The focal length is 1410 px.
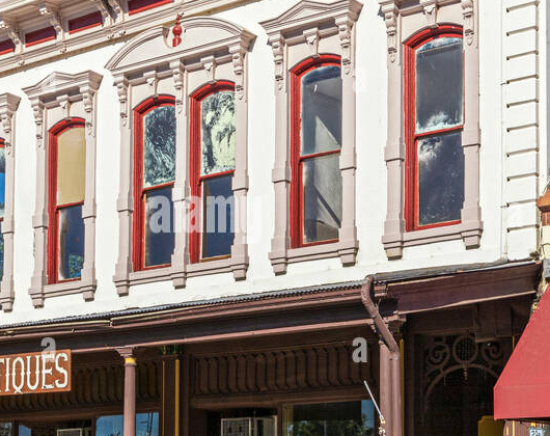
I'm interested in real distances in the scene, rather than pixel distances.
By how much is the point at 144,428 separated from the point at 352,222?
208 inches

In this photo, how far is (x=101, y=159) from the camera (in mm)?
23150

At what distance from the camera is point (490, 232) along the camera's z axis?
18476 mm

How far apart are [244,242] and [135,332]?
2.64 meters

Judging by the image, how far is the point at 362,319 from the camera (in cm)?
1710

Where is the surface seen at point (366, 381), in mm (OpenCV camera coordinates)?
(1288, 2296, 19867)

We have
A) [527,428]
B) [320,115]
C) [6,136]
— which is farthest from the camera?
[6,136]

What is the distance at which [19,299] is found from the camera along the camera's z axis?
24.0m

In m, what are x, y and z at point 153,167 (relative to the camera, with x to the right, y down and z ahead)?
(-1.96, -0.81, 22.67)

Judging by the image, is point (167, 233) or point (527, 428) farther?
point (167, 233)

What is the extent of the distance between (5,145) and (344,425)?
8.35 m

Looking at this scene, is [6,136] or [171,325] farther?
[6,136]

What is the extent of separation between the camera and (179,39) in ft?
73.2

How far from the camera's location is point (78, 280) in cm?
2322

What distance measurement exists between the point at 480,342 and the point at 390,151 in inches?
114

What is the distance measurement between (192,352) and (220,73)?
4347 millimetres

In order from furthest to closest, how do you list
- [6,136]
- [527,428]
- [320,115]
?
[6,136] > [320,115] > [527,428]

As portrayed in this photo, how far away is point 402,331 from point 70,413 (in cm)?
712

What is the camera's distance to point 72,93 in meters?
23.7

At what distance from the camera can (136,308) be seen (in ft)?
72.3

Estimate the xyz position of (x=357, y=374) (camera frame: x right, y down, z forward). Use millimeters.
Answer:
(1175, 2229, 20177)

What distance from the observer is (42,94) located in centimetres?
2399

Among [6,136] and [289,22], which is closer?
[289,22]
